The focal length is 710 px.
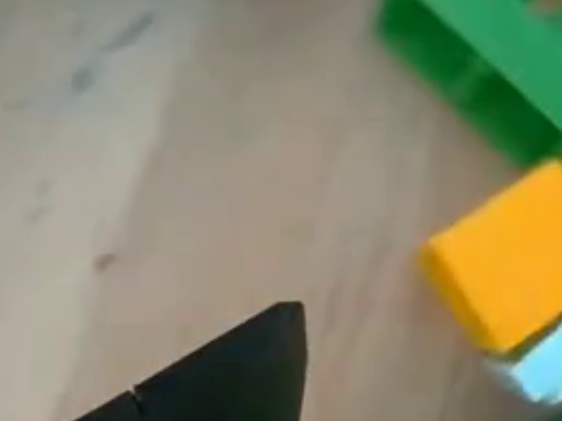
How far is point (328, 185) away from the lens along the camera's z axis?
0.192 metres

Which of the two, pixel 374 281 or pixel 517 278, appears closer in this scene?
pixel 517 278

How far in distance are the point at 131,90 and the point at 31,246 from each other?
4.7 centimetres

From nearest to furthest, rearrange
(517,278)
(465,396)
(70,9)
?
(517,278) < (465,396) < (70,9)

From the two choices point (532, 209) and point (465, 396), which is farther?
point (465, 396)

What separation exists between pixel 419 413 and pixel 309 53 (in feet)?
0.335

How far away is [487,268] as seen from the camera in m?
0.159

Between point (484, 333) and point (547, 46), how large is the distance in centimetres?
7.2

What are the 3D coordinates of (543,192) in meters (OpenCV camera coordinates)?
(0.063, -0.004, 0.160)

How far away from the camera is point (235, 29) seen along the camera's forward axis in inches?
7.85

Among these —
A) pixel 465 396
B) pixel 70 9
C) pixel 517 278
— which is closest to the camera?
pixel 517 278

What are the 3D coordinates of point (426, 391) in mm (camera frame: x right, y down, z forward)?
(38, 48, 182)

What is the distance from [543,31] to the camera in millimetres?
165

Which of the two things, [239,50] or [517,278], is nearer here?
[517,278]

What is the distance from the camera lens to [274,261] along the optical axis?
7.47 inches

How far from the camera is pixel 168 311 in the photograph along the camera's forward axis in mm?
190

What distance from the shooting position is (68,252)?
194mm

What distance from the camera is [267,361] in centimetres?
8.9

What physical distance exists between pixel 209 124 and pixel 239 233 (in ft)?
0.100

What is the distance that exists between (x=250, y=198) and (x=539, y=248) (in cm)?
7.7

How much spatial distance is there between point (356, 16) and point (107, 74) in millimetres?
69

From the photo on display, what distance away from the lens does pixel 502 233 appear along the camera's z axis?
0.160m

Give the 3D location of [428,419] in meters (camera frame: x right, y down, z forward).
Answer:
(0.039, 0.055, 0.181)
